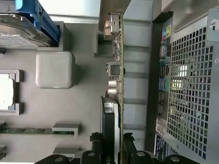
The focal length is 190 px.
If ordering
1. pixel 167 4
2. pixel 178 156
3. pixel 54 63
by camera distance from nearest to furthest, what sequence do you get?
pixel 178 156, pixel 54 63, pixel 167 4

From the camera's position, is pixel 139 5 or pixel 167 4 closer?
pixel 167 4

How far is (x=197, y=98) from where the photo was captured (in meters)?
0.175

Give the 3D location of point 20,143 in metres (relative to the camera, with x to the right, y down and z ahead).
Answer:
(-0.133, 0.091, 0.283)

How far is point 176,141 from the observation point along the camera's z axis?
0.704ft

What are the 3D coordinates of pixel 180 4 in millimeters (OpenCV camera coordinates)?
(85, -94, 237)

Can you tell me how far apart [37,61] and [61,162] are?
81mm

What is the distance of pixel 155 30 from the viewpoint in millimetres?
281

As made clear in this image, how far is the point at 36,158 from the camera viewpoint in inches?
11.19

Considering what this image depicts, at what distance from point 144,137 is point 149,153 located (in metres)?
0.174

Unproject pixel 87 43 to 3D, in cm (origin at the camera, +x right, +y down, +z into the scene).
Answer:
(-3.3, -5.7, 28.5)

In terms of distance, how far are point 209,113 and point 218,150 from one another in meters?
0.028

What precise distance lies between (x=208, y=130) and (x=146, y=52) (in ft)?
0.541

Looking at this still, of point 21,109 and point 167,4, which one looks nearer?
point 167,4

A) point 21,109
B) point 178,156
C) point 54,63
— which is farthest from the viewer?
point 21,109

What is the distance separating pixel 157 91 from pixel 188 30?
0.105m

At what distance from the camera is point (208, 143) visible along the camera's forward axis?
156mm

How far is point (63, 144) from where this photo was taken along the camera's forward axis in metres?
0.286

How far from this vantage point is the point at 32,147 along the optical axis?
0.931 ft

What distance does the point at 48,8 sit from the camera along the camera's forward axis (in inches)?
11.36

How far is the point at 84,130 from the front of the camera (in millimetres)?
289

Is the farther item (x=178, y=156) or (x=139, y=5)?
(x=139, y=5)

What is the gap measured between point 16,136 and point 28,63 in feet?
0.365
